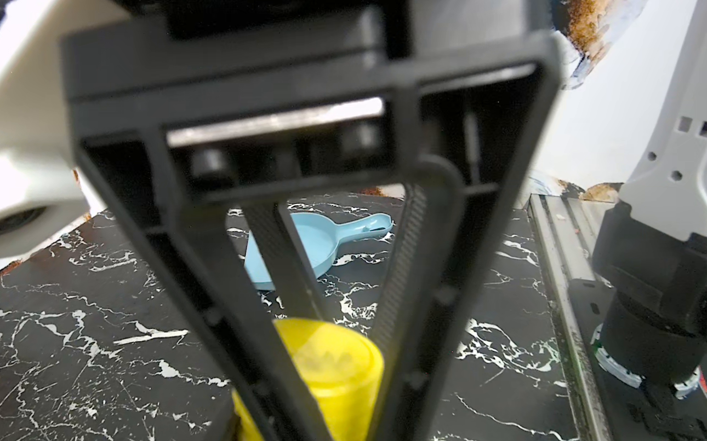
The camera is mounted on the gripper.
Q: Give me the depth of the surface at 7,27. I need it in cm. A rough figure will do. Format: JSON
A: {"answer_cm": 6}
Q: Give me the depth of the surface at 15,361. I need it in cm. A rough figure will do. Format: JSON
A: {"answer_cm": 36}
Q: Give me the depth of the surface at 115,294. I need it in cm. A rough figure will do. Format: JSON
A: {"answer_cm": 44}
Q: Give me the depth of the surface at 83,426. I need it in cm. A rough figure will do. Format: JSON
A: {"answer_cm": 30}
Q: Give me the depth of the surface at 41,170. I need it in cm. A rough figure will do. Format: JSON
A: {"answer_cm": 8}
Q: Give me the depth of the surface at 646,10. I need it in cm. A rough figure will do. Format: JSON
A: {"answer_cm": 48}
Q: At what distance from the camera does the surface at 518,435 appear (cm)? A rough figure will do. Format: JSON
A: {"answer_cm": 31}
